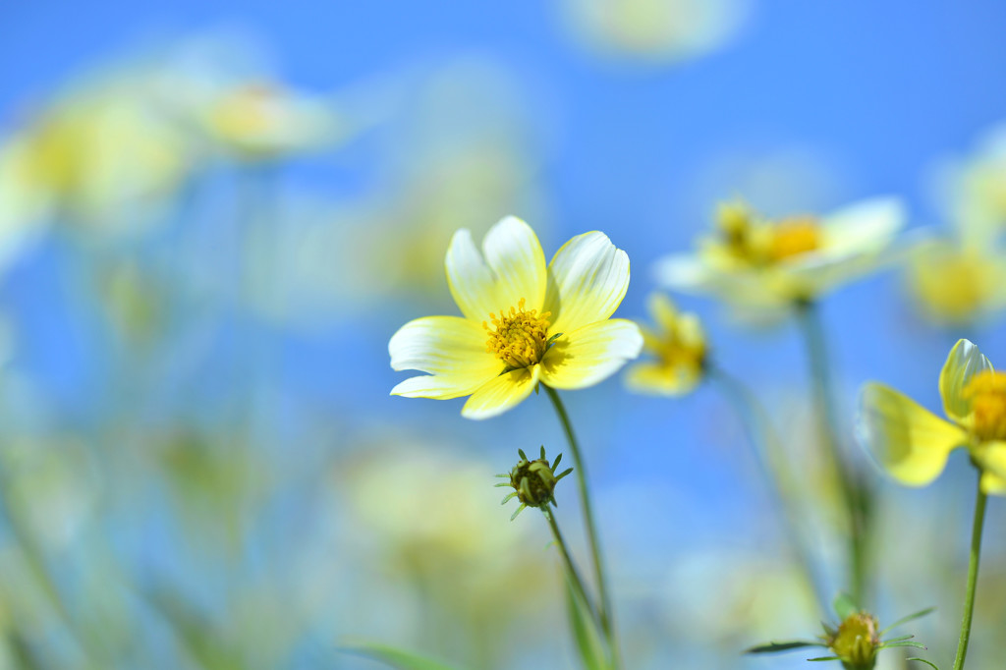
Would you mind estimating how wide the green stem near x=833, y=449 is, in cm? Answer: 0.3 centimetres
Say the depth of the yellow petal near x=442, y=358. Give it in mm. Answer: 213 millimetres
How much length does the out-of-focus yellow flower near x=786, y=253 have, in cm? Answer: 5.9 centimetres
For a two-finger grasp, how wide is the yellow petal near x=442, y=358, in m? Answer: 0.013 metres
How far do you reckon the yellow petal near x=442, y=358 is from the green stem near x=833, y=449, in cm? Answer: 10.3 centimetres
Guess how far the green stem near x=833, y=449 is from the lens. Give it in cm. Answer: 27.4 centimetres
